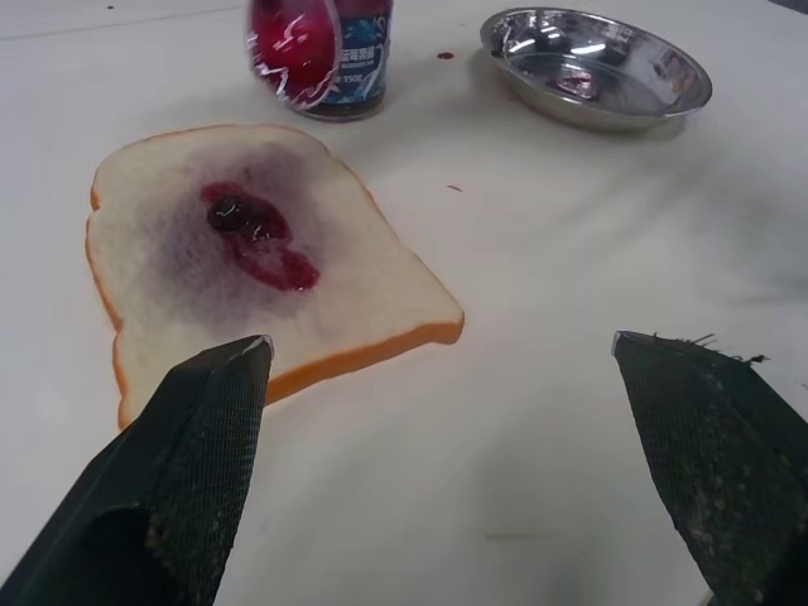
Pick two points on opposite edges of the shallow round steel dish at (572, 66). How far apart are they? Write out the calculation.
Physical size ≈ 13.8 cm
Opposite edges: (481, 42), (708, 103)
Apparent size = √((708 - 481)² + (103 - 42)²) = 235 px
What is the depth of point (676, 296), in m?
0.211
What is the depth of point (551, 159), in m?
0.268
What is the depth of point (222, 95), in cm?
26.5
